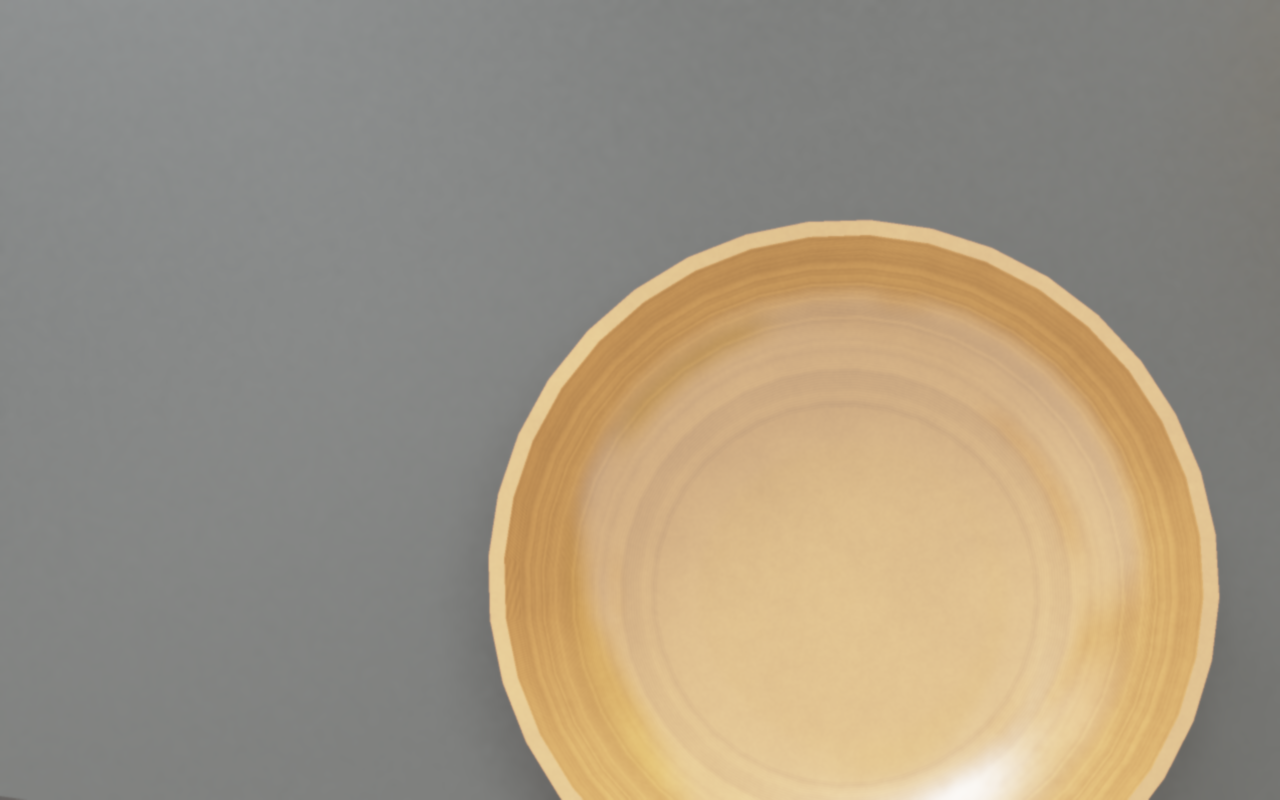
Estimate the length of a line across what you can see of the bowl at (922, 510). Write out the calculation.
True size ≈ 14.1 cm
Endpoints: (496, 510), (1209, 510)
Apparent size = 1209 − 496 = 713 px
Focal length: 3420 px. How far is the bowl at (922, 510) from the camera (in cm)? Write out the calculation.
Distance = focal length × true size / apparent size = 3420 × 14.1 / 713 = 67.6 cm
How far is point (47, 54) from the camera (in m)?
0.725
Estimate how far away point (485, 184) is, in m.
0.720
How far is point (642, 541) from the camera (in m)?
0.702
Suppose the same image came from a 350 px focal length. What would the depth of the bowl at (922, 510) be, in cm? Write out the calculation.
Distance = focal length × true size / apparent size = 350 × 14.1 / 713 = 6.9 cm
